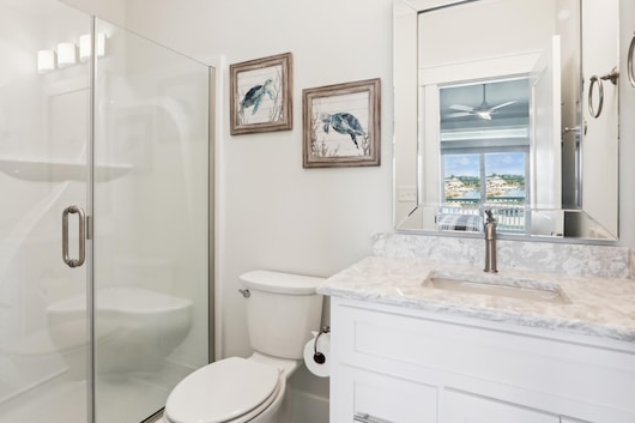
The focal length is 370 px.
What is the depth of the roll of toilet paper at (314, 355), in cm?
142.1
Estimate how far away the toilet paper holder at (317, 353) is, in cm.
142.3
